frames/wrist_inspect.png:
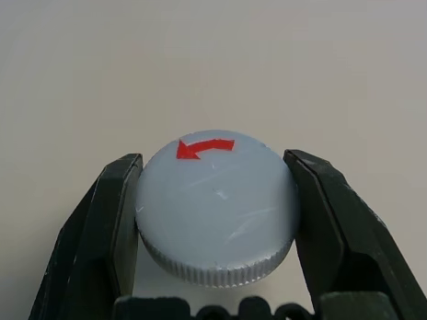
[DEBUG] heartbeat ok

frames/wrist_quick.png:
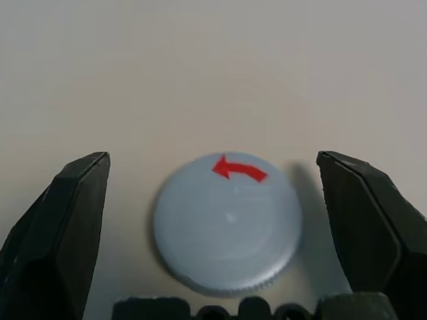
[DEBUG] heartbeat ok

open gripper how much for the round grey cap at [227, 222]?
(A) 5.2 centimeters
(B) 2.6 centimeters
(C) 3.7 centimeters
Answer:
(A)
